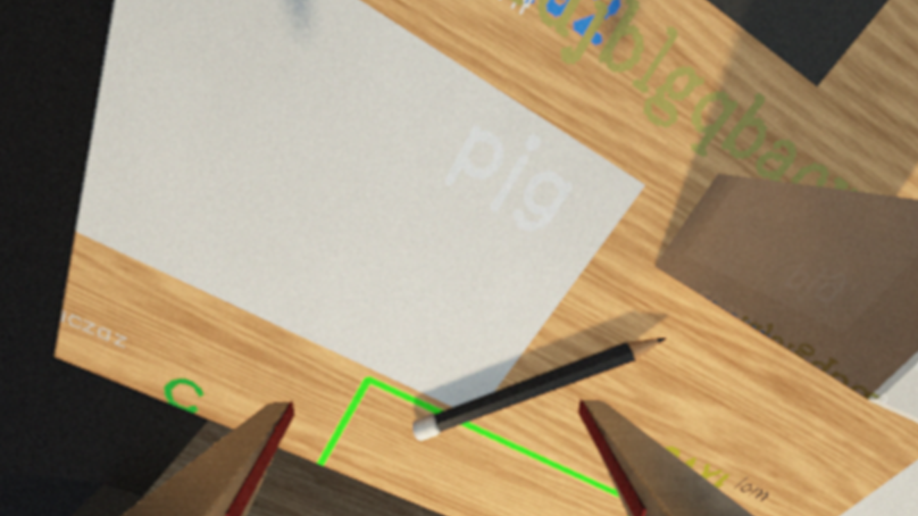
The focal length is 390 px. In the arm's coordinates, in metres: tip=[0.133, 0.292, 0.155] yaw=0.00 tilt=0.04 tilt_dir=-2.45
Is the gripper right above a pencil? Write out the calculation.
Pencil: at (533, 386)
Spot straight below the gripper: (441, 323)
Error right in the picture ≈ 0.039 m
Error up in the picture ≈ -0.026 m
Picture right, in the arm's axes = (cos(yaw), sin(yaw)) = (cos(0.00), sin(0.00)) = (1.000, 0.000)
Picture up, in the arm's axes = (-sin(yaw), cos(yaw)) = (0.000, 1.000)
Move = error right × picture right + error up × picture up = 0.039 × (1.000, 0.000) + (-0.026) × (0.000, 1.000) = (0.039, -0.026) m
Goal = tip + move = (0.133, 0.292) + (0.039, -0.026) = (0.172, 0.266) m
Distance to move = √(0.039² + (-0.026)²) = 0.047 m
Lined up (within 0.02 m)? 0.047 ≥ 0.02, so no
